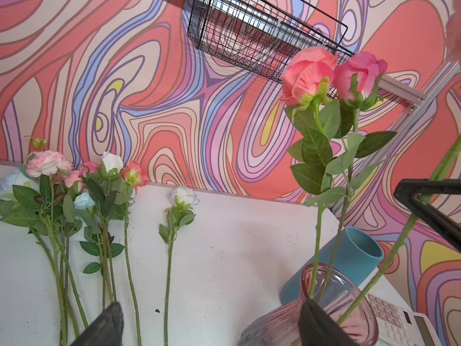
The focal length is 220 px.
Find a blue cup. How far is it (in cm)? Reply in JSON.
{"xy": [360, 256], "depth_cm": 36.7}
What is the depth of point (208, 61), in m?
0.54
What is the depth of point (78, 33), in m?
0.45
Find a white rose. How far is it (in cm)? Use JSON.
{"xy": [182, 196], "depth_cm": 58.9}
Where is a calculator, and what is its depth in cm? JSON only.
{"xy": [405, 327], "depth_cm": 52.9}
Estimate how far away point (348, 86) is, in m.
0.26
